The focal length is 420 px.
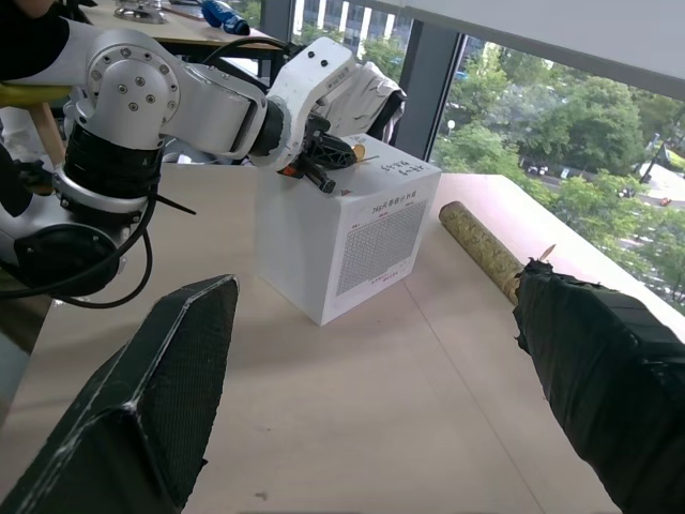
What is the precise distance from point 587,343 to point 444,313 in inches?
16.01

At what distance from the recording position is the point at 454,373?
0.40 metres

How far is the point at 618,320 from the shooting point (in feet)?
0.23

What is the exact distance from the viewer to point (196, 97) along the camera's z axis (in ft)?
0.90

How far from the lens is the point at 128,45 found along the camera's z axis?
245 millimetres

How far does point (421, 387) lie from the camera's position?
381mm

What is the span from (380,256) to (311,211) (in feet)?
0.32

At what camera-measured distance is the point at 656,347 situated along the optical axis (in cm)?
6.4

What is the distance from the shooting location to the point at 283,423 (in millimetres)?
329

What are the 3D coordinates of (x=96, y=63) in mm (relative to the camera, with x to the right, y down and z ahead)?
(-137, -110, 240)

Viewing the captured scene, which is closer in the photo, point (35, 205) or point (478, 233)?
point (35, 205)

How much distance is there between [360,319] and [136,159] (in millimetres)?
261

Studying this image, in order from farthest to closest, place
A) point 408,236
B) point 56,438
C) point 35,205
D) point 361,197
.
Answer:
point 408,236, point 361,197, point 35,205, point 56,438

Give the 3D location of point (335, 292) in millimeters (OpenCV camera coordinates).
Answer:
(-1, 36, 412)

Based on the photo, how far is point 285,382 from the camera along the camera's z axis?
0.36 metres

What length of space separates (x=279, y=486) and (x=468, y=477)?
140mm

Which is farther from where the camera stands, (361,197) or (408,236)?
(408,236)

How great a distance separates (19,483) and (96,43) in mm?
273

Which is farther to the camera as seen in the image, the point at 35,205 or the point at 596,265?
the point at 596,265

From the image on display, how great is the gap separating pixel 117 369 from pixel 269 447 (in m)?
0.28

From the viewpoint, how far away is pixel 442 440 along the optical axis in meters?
0.34

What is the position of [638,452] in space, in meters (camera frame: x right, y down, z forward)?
(0.046, 0.030, 0.064)

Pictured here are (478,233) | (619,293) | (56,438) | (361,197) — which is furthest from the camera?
(478,233)
